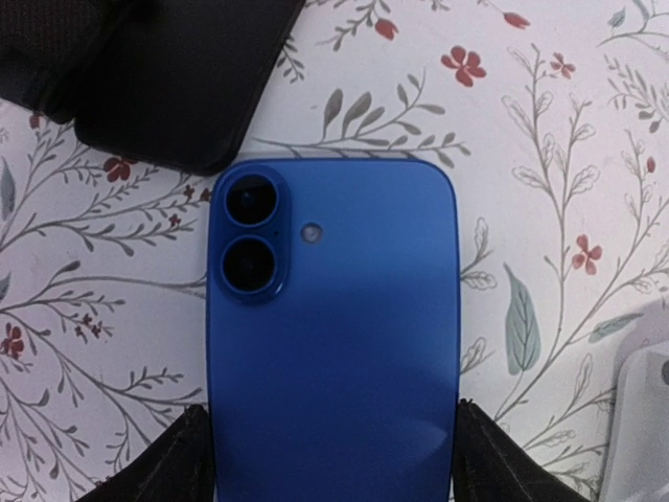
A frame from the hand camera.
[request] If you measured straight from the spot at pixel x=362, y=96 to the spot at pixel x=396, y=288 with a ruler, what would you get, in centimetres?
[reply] 6.3 centimetres
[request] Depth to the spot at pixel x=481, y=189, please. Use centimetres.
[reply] 10.5 centimetres
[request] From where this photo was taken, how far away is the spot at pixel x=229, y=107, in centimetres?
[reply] 10.7 centimetres
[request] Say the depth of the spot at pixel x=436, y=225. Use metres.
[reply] 0.096 metres
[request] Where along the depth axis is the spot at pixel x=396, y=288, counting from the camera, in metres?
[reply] 0.094 metres
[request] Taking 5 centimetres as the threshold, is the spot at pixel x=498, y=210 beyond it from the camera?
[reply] yes
